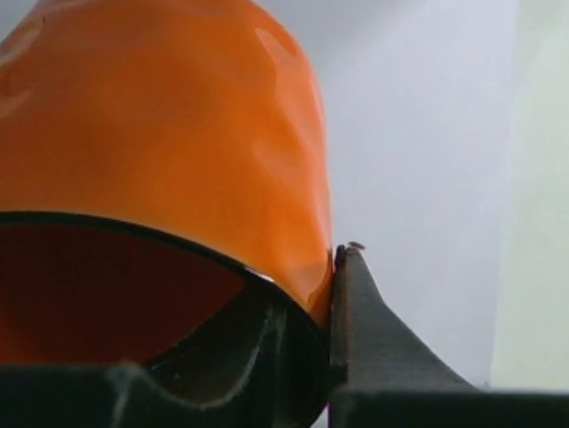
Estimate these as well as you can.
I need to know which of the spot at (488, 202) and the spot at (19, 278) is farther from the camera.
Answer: spot at (488, 202)
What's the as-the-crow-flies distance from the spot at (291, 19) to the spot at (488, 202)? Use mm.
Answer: 381
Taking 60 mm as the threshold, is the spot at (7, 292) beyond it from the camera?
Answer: yes
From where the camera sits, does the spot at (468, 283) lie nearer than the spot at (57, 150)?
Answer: no
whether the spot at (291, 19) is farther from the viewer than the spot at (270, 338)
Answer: yes
